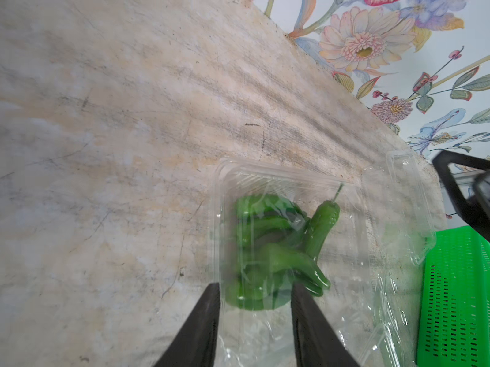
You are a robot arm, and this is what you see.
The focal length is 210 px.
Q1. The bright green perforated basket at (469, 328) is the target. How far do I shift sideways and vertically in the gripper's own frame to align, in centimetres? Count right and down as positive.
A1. [+33.8, +25.9]

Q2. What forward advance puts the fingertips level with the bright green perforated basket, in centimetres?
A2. 13.0

